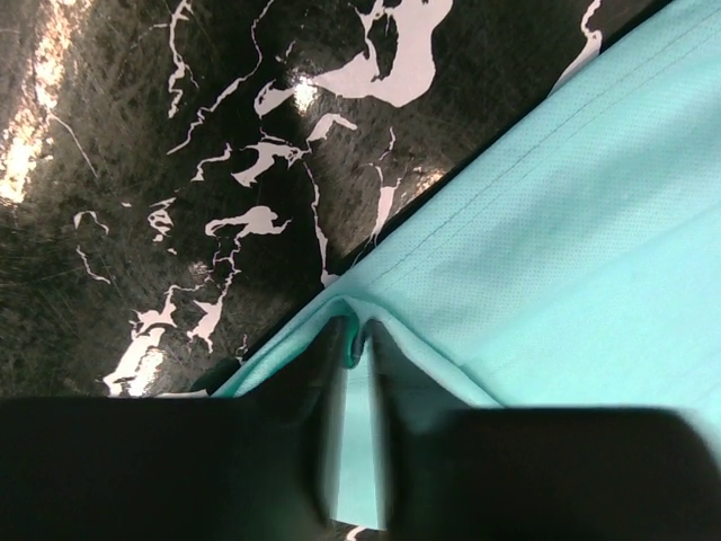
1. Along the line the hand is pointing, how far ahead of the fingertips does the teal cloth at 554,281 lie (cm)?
Roughly 2.4 cm
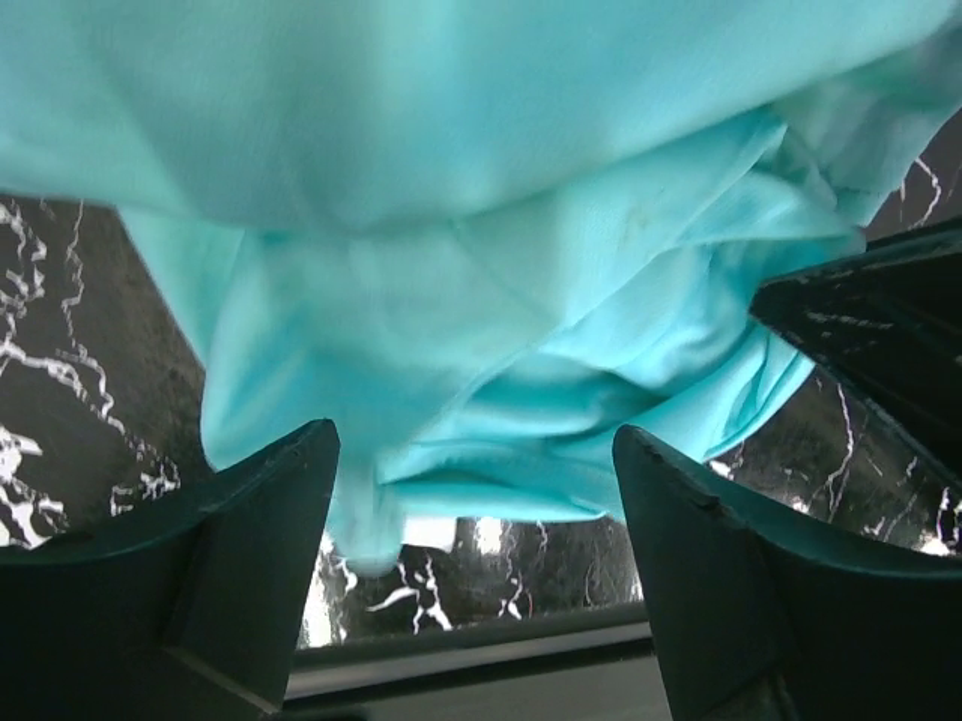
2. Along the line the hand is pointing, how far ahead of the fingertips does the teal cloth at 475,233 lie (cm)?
Roughly 4.3 cm
